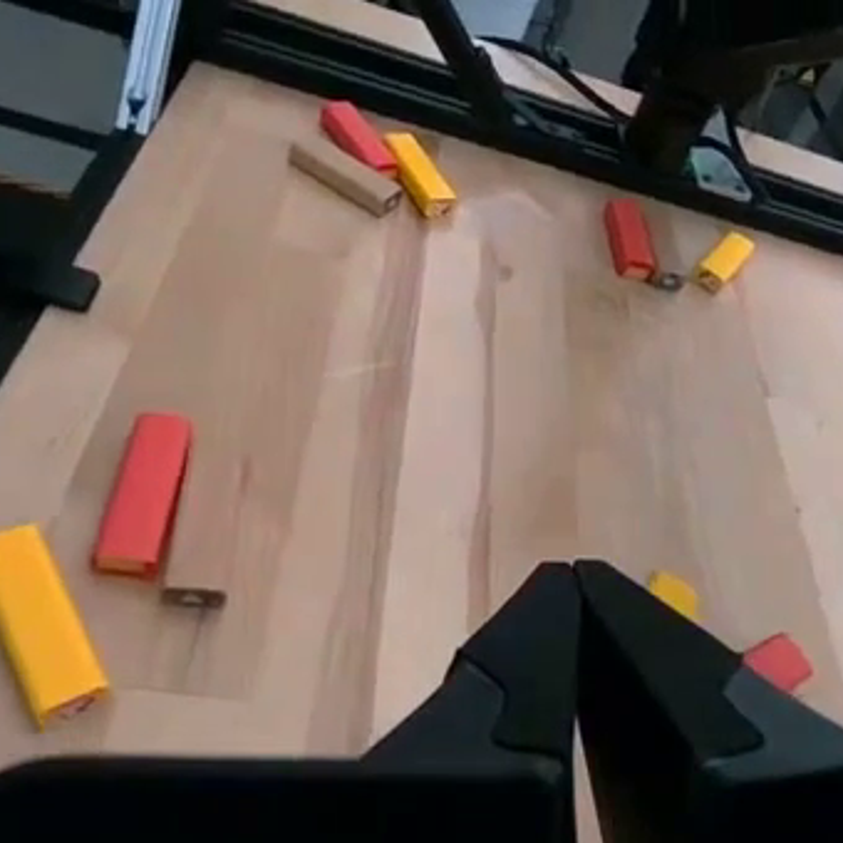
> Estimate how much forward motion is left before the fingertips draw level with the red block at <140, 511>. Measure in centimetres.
About 19.7 centimetres
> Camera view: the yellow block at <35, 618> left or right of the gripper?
Left
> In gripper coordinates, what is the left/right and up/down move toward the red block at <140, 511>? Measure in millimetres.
Left 156 millimetres, then down 81 millimetres
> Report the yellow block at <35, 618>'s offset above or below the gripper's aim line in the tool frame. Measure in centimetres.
Down 9.9 centimetres
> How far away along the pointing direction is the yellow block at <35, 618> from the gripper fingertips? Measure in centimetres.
About 14.7 centimetres
